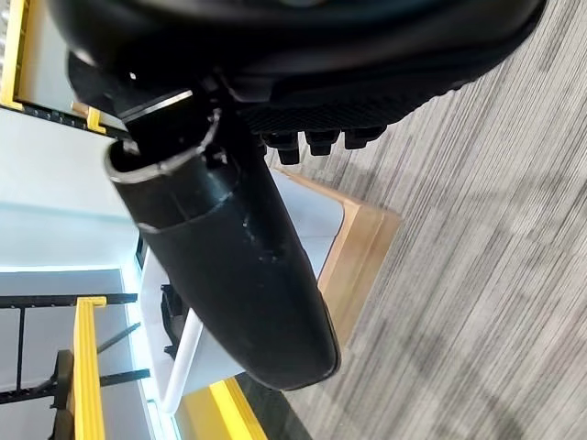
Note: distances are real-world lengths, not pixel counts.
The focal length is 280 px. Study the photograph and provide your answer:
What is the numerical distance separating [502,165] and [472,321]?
0.314 metres

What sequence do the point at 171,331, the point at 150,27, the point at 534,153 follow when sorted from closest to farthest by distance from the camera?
the point at 150,27 → the point at 534,153 → the point at 171,331

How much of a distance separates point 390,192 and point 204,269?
2.392 feet

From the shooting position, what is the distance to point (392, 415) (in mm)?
682

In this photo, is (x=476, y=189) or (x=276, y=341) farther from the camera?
(x=476, y=189)

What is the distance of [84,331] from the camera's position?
0.958 meters

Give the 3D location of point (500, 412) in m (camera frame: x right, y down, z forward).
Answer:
(0.393, 0.347, 0.517)

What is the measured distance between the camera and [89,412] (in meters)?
0.742

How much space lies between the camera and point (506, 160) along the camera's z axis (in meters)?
0.537

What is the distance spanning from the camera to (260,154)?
0.072 m

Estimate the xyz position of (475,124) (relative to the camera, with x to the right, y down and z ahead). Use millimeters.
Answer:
(387, -217, 585)

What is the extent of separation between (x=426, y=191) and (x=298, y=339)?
0.663 metres

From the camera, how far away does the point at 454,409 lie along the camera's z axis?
57.7cm

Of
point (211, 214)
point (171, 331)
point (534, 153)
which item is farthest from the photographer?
point (171, 331)

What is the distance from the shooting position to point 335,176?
0.913 metres

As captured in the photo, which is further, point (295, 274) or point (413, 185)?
point (413, 185)

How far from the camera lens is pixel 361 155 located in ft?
2.716

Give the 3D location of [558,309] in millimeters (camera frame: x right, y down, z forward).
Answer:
(451, 138, 466)

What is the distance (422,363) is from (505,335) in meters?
0.187

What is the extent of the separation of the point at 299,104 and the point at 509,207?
2.036ft

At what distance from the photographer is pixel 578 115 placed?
458mm

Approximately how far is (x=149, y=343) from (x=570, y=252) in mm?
896

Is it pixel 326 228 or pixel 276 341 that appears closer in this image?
pixel 276 341
